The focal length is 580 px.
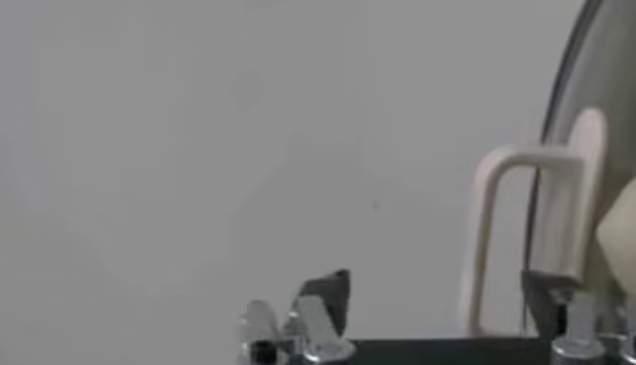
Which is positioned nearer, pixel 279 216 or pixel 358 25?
pixel 358 25

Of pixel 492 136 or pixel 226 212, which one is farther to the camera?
pixel 226 212

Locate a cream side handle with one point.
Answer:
(481,228)

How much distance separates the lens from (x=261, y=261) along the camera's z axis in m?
0.587

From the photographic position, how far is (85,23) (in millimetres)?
566

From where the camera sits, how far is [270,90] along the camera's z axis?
0.552m

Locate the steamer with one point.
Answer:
(587, 191)

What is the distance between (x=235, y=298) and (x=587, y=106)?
15.88 inches

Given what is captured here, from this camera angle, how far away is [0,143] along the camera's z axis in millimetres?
603

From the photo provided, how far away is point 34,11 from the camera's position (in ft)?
1.874

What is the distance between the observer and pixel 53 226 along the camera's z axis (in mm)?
614

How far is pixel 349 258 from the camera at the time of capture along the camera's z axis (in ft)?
1.893

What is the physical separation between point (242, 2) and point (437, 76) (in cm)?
19.3

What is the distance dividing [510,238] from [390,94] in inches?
7.34

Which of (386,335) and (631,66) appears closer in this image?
(631,66)

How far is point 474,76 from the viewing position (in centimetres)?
53.1

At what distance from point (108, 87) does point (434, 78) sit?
1.010ft

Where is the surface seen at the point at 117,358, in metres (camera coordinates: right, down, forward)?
(-0.199, 0.176, 0.630)

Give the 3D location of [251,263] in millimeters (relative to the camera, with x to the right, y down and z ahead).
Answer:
(-63, 78, 589)
